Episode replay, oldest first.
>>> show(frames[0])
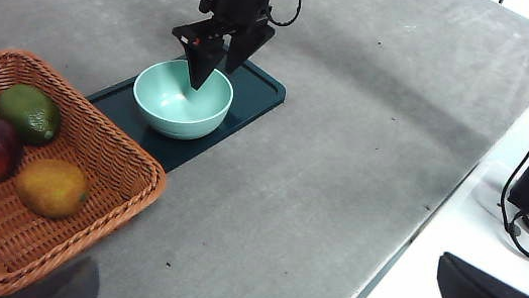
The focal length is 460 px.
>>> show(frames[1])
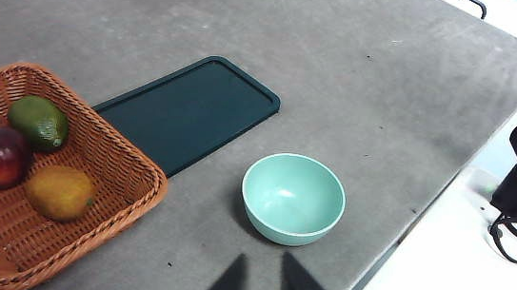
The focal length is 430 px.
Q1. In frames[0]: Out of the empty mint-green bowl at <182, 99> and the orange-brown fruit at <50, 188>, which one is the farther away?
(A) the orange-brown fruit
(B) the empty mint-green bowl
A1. (B)

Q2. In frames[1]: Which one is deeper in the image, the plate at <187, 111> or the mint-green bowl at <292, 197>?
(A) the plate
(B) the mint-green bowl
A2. (A)

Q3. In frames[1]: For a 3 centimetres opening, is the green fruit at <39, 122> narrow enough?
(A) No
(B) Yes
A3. (A)

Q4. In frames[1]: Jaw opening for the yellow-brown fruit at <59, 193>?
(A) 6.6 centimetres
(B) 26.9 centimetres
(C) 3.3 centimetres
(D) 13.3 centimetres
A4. (A)

